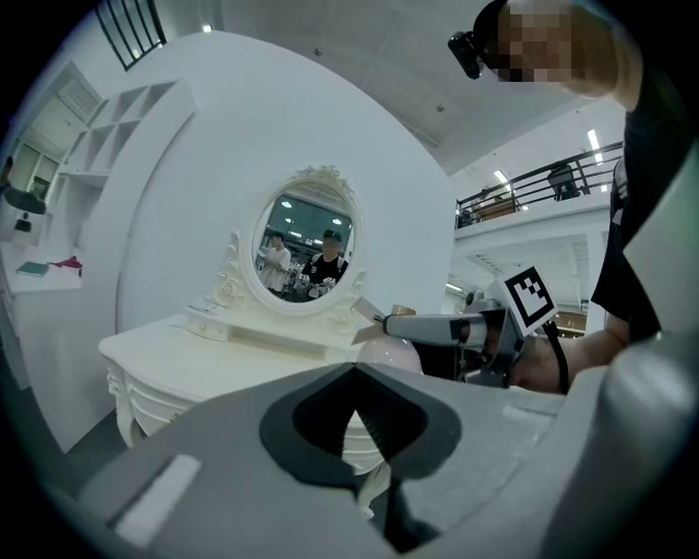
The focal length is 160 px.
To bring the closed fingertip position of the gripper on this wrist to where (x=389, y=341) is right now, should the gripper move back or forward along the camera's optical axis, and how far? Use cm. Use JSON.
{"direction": "forward", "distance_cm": 6.4}

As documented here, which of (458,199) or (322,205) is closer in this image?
(322,205)

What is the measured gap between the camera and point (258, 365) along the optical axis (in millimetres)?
448

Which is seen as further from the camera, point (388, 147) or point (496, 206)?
point (496, 206)

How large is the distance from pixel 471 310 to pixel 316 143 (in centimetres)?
94.1

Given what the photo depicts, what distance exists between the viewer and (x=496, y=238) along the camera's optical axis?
2162mm

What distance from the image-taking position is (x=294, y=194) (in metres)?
0.69

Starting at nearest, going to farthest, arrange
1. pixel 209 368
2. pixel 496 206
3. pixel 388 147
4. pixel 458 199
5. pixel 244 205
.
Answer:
pixel 209 368, pixel 244 205, pixel 388 147, pixel 496 206, pixel 458 199

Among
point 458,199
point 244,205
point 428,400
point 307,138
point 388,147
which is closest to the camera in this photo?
point 428,400

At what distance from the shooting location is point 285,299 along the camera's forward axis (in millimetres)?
695

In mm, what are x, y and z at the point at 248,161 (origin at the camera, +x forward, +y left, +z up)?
(590, 471, 556)

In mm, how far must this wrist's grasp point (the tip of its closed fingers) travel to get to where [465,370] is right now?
159

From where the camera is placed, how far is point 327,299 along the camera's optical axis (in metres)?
0.71

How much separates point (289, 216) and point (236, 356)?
23.69 inches

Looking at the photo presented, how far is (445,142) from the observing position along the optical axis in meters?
3.48

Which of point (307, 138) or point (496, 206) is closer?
point (307, 138)

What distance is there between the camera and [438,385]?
0.227 feet

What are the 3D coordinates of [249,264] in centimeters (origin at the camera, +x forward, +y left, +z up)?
(61.5, 41.5, 6.7)

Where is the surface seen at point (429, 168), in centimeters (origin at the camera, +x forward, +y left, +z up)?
(95.5, -55.1, 78.5)

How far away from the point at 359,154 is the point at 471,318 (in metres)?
0.95

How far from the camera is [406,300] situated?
0.88 metres

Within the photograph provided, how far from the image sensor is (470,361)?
166 millimetres

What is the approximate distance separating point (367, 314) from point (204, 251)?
2.474 feet

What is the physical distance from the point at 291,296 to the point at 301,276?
10.0 centimetres

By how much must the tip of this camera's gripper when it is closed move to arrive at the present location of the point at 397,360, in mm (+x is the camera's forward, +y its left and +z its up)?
(47, -40, -29)

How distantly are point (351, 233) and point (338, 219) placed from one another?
89 millimetres

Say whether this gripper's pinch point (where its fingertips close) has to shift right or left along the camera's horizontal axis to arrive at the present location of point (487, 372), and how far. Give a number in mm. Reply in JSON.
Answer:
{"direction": "right", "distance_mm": 136}
